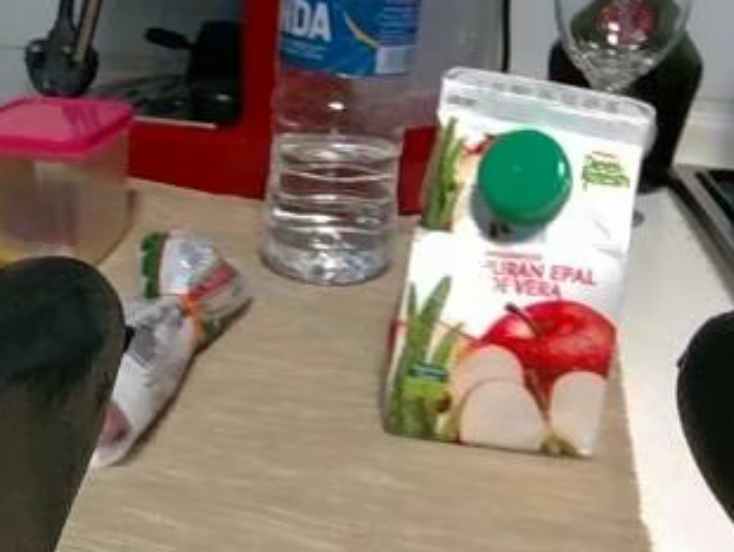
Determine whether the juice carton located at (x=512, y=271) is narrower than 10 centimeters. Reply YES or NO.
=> YES.
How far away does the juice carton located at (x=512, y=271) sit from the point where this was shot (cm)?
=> 29.5 centimeters, roughly.
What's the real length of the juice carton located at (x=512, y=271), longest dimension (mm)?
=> I'd say 117 millimeters.
